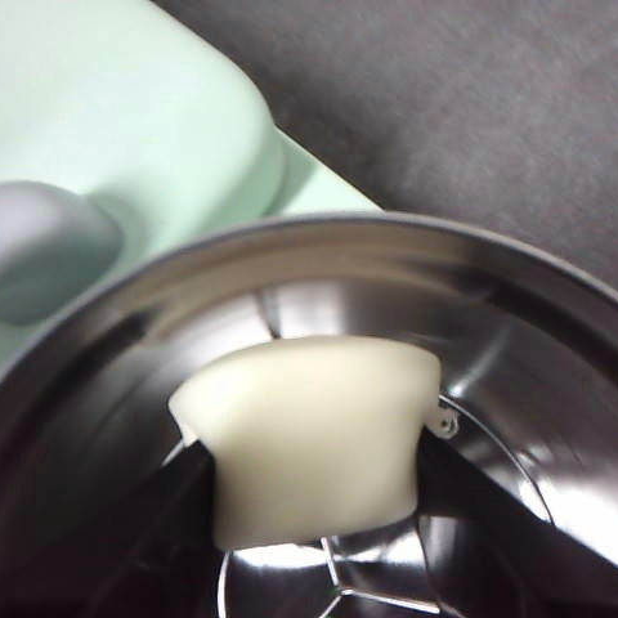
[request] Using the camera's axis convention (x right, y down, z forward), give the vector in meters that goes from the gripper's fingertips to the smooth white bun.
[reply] [-0.002, -0.007, -0.025]
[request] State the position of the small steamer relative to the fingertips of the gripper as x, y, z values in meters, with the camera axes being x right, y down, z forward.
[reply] [0.045, -0.015, -0.015]
